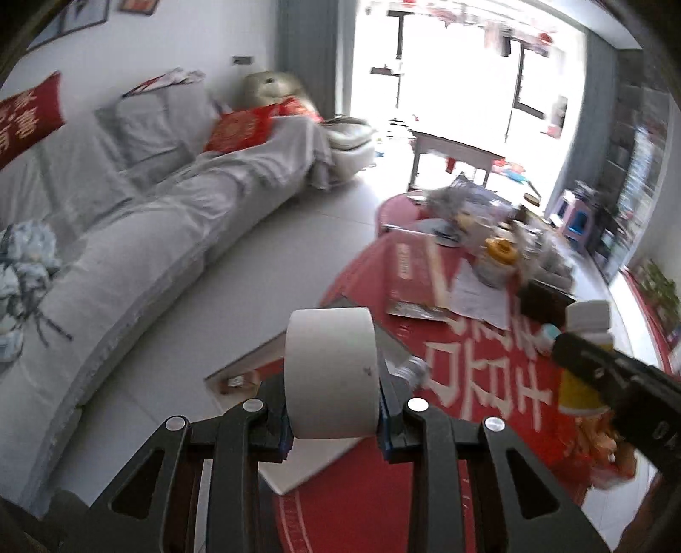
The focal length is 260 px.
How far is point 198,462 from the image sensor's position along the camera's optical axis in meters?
0.063

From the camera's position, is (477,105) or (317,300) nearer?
(317,300)

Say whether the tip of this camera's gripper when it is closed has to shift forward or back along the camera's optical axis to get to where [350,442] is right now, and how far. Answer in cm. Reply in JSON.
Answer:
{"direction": "forward", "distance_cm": 18.7}

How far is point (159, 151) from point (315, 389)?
4.864 feet

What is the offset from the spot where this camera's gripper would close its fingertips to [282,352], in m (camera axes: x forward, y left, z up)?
(0.292, 0.085, -0.068)

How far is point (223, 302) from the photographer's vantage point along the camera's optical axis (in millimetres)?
1067

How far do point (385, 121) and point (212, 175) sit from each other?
2916 mm

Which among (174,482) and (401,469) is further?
(401,469)

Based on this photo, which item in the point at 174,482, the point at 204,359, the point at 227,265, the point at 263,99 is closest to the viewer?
the point at 174,482

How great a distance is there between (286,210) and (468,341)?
1479 mm

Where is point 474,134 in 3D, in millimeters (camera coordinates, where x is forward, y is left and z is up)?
(2987, -2107, 2342)

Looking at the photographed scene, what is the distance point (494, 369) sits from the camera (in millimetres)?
399

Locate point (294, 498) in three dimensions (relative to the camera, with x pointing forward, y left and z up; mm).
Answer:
(258, 51, -270)

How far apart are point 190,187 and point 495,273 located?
3.489 ft

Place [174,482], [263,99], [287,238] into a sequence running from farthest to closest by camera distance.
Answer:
[263,99] > [287,238] > [174,482]

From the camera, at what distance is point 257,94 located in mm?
1543

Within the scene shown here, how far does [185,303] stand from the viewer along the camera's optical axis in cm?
104.3

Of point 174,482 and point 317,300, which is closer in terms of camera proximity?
point 174,482

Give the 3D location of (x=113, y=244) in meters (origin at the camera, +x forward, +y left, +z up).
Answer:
(0.595, 0.694, 0.145)

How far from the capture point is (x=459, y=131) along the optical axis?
9.998 ft

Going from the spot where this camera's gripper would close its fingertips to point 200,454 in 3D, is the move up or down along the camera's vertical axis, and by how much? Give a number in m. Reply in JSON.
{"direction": "down", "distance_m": 0.017}

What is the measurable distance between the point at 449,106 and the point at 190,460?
4.314 m

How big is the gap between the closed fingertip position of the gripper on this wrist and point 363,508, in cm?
27.7

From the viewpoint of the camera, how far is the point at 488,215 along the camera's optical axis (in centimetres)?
63.7

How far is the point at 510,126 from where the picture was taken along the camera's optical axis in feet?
8.738

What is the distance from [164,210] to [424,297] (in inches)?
33.91

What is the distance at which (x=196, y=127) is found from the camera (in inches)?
45.66
